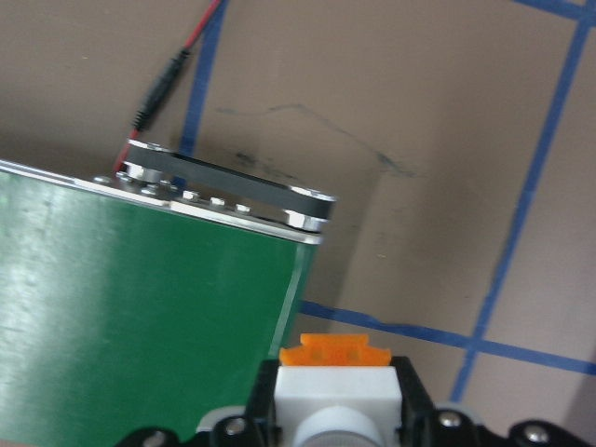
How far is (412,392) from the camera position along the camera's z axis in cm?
12.9

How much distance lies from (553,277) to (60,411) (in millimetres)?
337

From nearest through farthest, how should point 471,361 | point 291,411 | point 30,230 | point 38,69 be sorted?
point 291,411 < point 30,230 < point 38,69 < point 471,361

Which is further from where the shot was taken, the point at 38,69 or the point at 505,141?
the point at 505,141

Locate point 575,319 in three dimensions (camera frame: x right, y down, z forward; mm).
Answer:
(208, 74, 327)

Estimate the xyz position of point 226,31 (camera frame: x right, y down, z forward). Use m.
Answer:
(-0.048, -0.122, 0.274)

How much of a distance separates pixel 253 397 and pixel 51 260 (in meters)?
0.153

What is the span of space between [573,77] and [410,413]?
0.278 metres

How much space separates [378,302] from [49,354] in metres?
0.209

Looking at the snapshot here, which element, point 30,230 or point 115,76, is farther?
point 115,76

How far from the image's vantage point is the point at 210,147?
0.285 m

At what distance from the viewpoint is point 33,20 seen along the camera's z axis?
0.865ft

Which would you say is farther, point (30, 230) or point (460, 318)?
point (460, 318)

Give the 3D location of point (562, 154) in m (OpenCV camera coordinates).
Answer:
(0.184, -0.049, 0.303)

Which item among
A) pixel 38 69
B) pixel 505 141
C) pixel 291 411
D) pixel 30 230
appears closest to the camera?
pixel 291 411

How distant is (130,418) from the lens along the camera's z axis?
0.793ft

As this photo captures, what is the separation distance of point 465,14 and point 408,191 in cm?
12.1

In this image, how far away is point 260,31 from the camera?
0.903 ft

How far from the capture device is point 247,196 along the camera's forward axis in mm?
229

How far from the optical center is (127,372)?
237mm

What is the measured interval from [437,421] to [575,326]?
278 mm

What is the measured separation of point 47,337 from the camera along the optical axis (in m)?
0.230

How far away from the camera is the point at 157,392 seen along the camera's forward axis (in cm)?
24.0
